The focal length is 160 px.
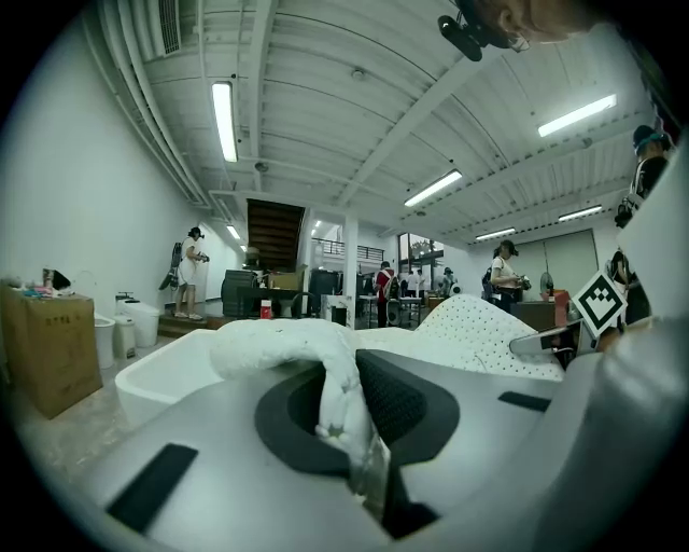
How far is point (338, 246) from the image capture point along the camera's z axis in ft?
13.813

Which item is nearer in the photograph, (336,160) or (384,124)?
(384,124)

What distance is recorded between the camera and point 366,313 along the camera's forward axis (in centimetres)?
369.6

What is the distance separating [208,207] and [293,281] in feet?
8.350

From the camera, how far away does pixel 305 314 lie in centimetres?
304.0

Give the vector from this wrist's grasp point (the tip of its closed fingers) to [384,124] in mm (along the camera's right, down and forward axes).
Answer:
(451, -1884, 1431)

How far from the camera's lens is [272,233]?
370.9 centimetres

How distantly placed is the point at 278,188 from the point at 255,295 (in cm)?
213.7

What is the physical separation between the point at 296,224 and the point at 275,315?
2.185 m

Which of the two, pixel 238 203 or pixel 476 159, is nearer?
pixel 476 159

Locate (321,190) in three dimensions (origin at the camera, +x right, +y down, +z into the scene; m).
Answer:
(-0.517, -1.679, 3.011)

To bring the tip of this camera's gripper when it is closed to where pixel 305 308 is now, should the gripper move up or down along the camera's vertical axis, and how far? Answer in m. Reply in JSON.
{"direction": "down", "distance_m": 0.619}

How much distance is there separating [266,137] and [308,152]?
64.0 cm

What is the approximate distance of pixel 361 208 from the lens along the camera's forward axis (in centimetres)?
359.9

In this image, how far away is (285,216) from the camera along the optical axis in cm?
351.2

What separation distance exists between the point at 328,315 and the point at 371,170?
2.342m

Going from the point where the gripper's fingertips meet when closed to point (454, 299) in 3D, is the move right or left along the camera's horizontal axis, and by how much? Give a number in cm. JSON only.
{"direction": "right", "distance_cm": 22.4}

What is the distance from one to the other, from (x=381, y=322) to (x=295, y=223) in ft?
9.711

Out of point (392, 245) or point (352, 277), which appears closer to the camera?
point (352, 277)

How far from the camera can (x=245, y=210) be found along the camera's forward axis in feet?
10.537

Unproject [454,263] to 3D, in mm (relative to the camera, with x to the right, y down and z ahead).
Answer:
(3748, -373, 5061)

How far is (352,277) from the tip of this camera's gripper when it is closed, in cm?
314.5

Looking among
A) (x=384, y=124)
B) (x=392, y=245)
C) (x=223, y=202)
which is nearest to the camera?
(x=384, y=124)

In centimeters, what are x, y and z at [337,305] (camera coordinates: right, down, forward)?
(-16.2, 52.1, 265.9)

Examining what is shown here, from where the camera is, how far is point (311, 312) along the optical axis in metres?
3.116

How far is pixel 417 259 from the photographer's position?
4.763 m

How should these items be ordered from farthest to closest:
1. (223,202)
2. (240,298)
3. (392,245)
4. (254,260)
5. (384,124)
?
(392,245) > (254,260) > (223,202) > (240,298) > (384,124)
